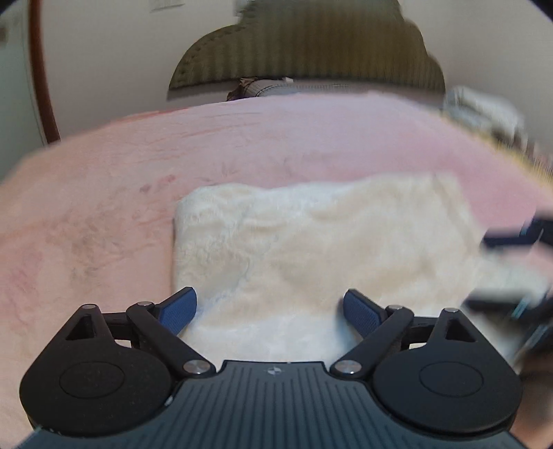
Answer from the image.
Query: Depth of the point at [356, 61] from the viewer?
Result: 130.3cm
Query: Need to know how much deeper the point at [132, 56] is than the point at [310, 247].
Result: 76.7cm
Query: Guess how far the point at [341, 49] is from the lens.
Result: 122.9cm
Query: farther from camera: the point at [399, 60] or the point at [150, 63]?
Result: The point at [399, 60]
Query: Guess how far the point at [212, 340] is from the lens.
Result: 13.2cm
